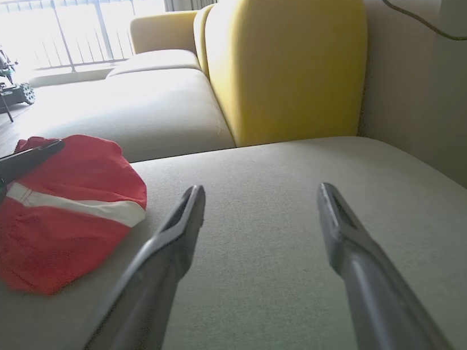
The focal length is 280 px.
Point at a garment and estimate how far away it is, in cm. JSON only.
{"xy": [68, 213], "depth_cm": 27.1}
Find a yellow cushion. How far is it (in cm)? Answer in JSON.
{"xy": [287, 28], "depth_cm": 59.0}
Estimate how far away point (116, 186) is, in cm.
33.3
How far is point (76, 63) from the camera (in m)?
3.59
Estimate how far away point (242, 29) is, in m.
0.60
